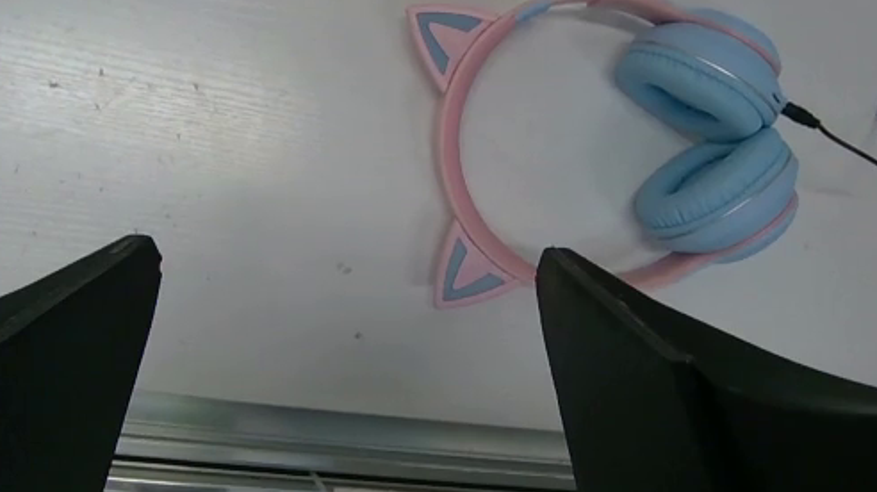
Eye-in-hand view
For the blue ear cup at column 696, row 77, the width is 3.3 inches.
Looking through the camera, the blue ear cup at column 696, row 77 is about 14.7 inches away.
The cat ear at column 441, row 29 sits 15.9 inches from the camera.
